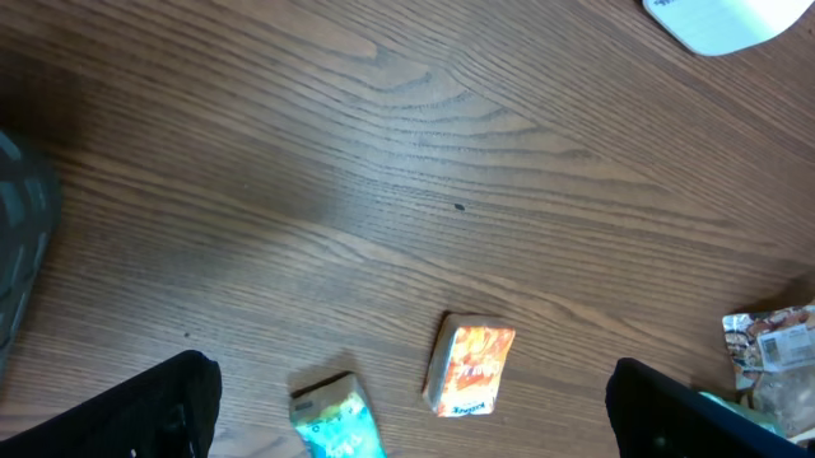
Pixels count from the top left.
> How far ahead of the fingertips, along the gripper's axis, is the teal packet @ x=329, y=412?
12.6 cm
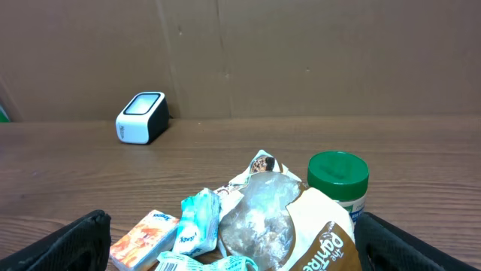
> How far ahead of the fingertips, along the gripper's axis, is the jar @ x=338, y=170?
16.1 cm
